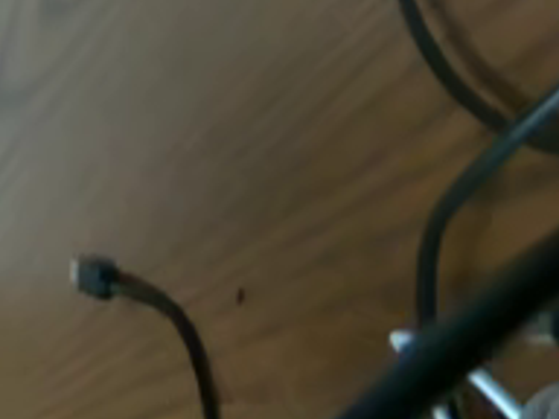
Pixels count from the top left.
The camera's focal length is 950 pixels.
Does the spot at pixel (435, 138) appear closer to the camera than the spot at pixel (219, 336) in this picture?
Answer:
yep
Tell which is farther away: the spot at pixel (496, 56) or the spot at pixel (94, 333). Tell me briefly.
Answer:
The spot at pixel (94, 333).
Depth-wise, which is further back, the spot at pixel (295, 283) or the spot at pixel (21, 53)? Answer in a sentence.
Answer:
The spot at pixel (21, 53) is deeper.
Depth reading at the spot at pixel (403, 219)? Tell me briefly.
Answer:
Maybe 29.4 cm.
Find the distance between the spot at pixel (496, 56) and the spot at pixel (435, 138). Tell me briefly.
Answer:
approx 2.8 cm
